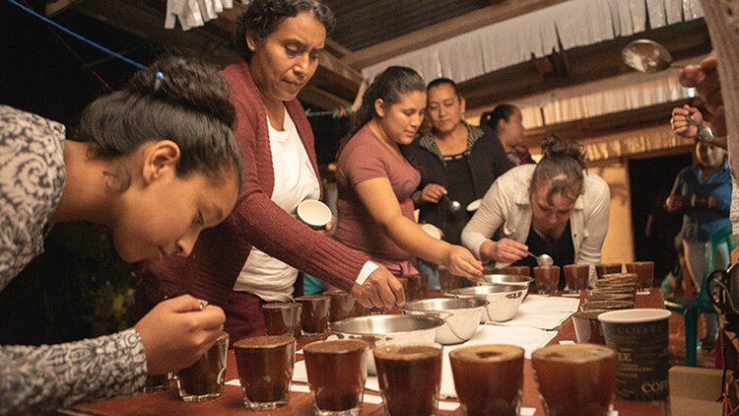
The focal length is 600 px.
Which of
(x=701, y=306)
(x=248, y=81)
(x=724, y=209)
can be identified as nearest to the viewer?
(x=248, y=81)

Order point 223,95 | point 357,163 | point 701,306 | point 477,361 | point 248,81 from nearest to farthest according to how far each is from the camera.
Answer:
point 477,361 < point 223,95 < point 248,81 < point 357,163 < point 701,306

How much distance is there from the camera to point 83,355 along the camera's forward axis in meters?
0.89

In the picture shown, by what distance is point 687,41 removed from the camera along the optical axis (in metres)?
5.07

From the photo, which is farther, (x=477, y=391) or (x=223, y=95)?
(x=223, y=95)

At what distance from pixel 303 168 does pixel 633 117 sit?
23.6ft

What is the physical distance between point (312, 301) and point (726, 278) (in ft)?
3.23

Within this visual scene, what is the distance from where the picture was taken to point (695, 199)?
4602 mm

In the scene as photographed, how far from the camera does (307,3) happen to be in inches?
76.9

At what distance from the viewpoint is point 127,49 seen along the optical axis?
3.96 meters

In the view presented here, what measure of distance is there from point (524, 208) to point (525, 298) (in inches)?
33.7

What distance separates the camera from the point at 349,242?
251cm

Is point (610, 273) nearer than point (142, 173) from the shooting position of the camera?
No

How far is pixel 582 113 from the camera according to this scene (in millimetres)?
5922

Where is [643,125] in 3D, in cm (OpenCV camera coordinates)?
(386, -116, 844)

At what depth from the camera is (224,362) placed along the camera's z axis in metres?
1.13

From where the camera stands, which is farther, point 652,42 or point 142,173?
point 652,42

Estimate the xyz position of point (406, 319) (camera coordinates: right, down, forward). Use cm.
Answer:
(8, 25, 132)

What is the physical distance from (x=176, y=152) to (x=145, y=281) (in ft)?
2.26

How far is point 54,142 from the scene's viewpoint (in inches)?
38.5

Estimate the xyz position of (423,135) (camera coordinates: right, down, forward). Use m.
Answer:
(0.33, -0.44, 3.64)

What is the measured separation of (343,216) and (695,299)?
1876 mm

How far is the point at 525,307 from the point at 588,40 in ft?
7.76
